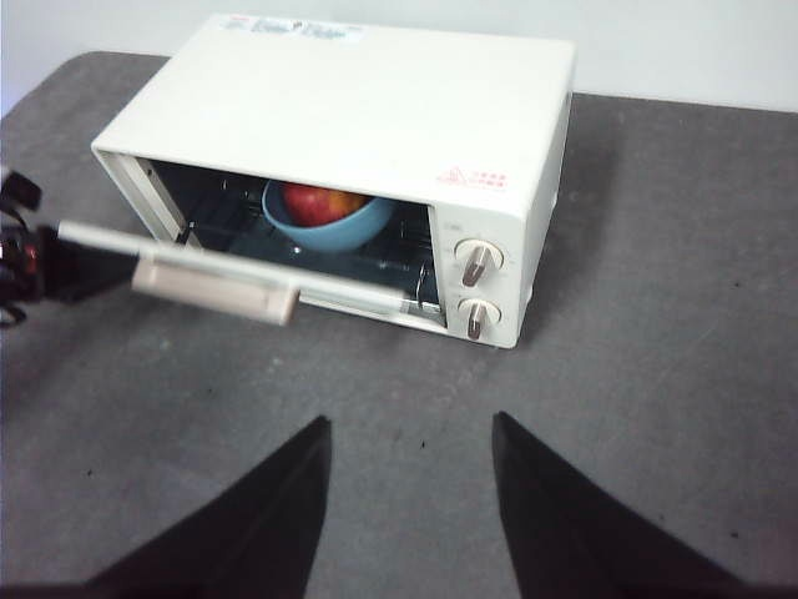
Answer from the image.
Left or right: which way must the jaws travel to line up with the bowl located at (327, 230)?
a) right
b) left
b
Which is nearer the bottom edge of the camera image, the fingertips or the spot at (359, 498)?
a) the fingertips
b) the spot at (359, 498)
b
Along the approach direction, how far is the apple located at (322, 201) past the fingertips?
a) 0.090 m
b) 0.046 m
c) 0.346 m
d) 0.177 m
c
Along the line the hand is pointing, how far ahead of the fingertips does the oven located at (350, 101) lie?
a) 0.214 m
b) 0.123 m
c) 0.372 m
c
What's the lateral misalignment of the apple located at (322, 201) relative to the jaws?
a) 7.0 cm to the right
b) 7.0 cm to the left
b
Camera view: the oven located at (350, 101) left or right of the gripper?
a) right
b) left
b
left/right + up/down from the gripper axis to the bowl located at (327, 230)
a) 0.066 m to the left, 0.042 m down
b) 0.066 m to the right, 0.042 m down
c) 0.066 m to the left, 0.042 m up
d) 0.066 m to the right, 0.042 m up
a
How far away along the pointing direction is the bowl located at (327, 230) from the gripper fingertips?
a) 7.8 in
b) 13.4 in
b
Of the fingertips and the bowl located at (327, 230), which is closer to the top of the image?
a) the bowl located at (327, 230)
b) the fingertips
a
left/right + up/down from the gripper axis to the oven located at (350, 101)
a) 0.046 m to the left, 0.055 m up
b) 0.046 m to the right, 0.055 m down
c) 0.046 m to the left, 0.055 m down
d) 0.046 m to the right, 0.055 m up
a
